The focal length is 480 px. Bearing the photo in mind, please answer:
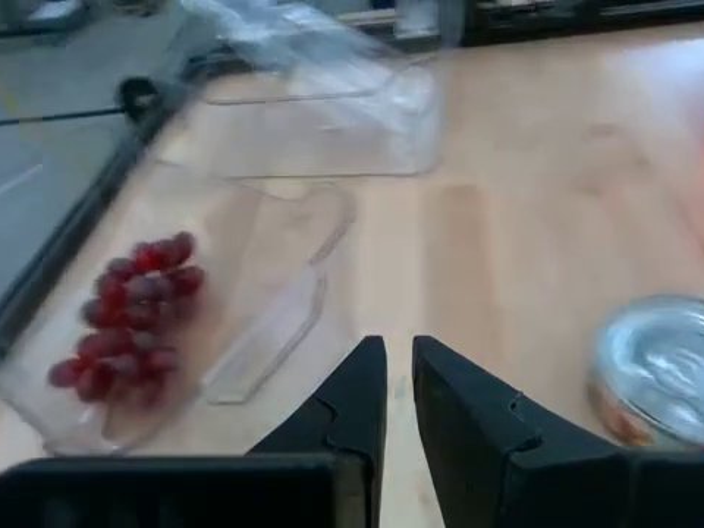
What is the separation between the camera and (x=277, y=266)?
36.9cm

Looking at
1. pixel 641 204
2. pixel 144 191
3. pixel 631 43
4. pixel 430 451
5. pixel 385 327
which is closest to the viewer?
pixel 430 451

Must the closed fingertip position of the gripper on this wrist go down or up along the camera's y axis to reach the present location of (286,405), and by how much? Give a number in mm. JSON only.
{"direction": "down", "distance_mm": 64}

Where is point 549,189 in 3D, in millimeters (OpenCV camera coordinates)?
(160, -60, 385)

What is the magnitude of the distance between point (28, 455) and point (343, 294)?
21.9 centimetres

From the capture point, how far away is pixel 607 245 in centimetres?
33.4

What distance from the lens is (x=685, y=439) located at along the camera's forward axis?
0.20 metres

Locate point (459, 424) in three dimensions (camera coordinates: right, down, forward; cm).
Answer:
(1.7, 2.5, 7.3)

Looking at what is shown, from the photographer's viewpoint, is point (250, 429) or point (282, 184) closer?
point (250, 429)

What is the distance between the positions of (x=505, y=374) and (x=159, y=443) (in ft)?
0.68

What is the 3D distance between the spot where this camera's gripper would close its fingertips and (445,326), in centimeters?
20.4

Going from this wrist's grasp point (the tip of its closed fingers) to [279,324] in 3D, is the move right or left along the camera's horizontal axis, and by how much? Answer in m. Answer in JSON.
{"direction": "left", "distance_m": 0.060}

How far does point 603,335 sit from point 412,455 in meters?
0.12

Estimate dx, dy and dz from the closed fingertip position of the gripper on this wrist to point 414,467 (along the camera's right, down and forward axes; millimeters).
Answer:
(22, 85, 136)

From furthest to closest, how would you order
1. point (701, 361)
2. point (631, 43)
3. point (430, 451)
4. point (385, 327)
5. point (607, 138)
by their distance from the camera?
point (631, 43), point (607, 138), point (385, 327), point (701, 361), point (430, 451)

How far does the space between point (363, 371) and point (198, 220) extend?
0.37m

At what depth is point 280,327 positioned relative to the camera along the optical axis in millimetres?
325

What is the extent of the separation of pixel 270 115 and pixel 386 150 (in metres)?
0.17

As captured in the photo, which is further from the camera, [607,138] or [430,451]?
[607,138]

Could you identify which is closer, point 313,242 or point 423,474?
point 423,474

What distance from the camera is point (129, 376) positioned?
0.27 m

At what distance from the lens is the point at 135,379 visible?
27.0cm

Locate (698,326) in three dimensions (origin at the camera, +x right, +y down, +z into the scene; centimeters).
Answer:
(17.8, 3.2, 24.1)

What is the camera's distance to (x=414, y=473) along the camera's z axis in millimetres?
243

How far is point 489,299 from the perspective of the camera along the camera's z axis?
316 mm

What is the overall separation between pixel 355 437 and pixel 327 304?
27.3 centimetres

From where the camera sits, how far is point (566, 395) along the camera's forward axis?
0.26 metres
